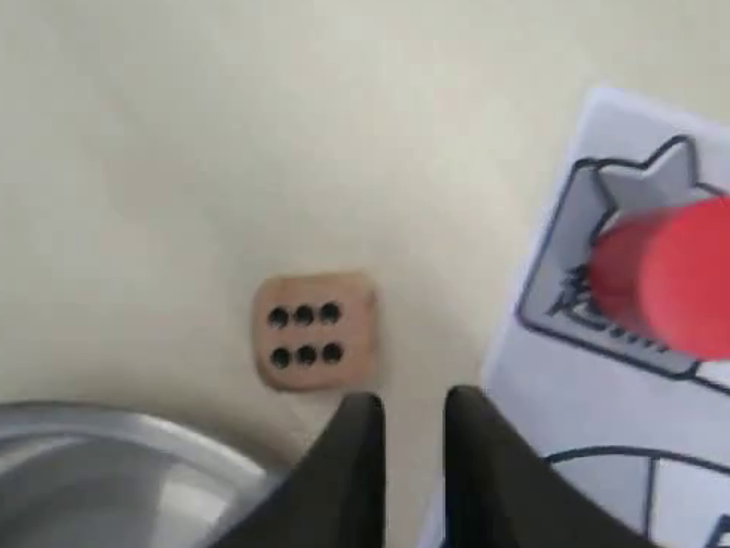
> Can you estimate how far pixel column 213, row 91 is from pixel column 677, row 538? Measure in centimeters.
18.2 cm
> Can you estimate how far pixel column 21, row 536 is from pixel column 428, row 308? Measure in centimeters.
13.5 cm
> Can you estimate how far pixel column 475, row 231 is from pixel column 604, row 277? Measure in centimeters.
3.8 cm
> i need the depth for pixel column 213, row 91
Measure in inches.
8.3 in
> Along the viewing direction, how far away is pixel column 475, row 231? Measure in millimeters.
207 mm
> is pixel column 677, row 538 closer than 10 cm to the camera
nope
